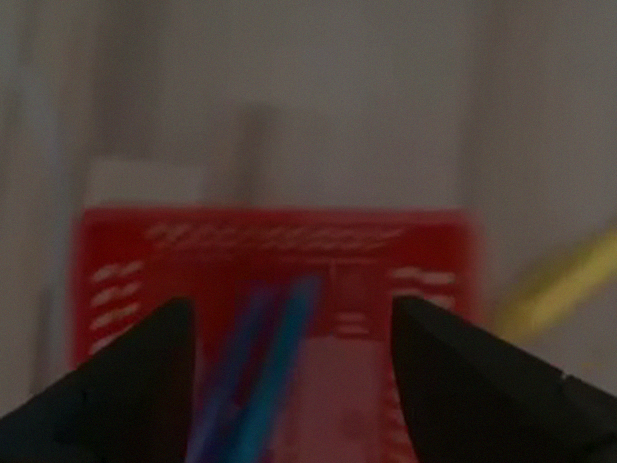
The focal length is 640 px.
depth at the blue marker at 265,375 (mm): 224
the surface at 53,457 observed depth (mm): 54
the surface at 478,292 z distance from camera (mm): 242
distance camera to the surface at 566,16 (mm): 246
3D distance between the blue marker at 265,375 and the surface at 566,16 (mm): 172
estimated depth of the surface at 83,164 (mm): 226
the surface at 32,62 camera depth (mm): 224
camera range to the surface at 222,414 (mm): 223
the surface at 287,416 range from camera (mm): 231
